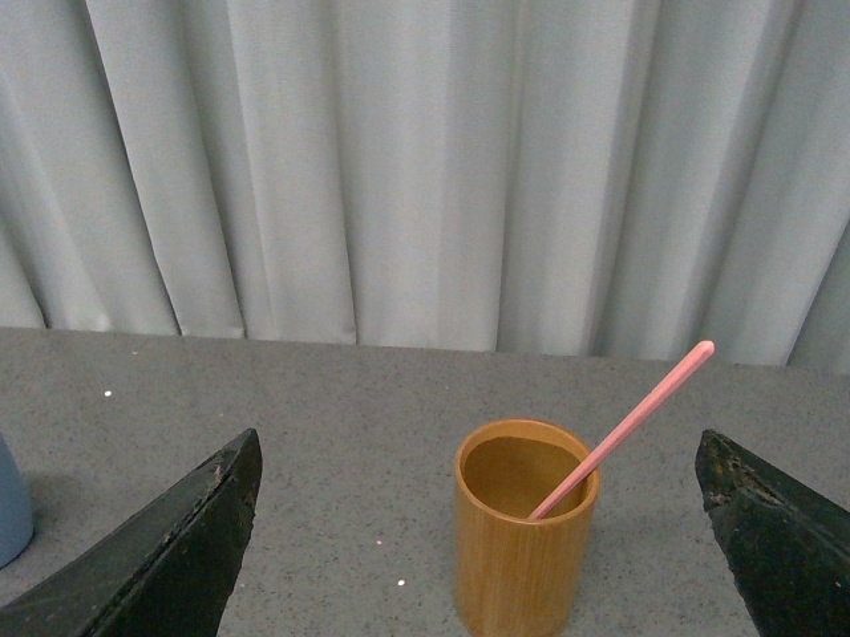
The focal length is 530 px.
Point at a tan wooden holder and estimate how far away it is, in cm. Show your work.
Pixel: (525, 527)
Edges: (456, 527), (589, 527)
Apparent span = 589 − 456 = 133 px
Actual span ≈ 7.5 cm
Distance = focal length × actual span / apparent span = 530 × 7.5 / 133 = 29.9 cm
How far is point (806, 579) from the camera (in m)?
0.074
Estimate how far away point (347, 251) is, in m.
0.603
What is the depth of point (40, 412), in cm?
54.6
